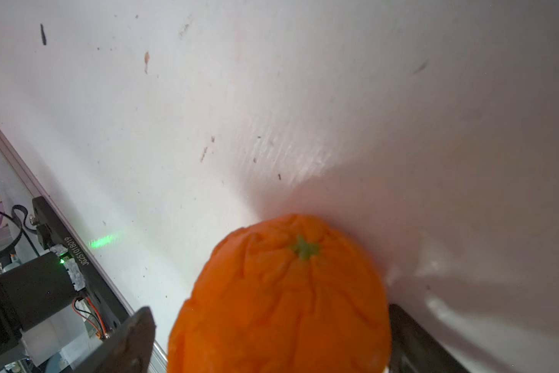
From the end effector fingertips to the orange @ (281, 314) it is 4 centimetres.
